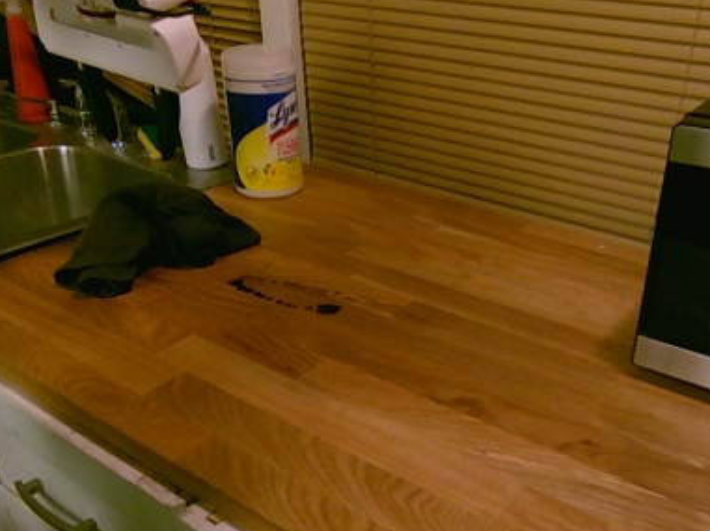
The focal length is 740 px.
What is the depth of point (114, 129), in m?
0.865
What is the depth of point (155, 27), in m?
0.707
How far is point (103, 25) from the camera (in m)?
0.751
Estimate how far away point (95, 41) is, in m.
0.766
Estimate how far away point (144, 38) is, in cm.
73.5
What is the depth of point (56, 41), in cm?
79.4
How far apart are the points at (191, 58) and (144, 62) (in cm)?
5.2
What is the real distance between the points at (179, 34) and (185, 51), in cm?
1.6
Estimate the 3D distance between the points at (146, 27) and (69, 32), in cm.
12.0
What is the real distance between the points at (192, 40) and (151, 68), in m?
0.053
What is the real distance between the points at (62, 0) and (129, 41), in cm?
8.6
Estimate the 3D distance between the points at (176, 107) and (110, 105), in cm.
10.0
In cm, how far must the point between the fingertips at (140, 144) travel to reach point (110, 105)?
5.4
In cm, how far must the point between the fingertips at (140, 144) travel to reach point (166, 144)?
5.5
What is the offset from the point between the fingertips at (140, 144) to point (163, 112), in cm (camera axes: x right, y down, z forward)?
4.8, -1.7, -6.5
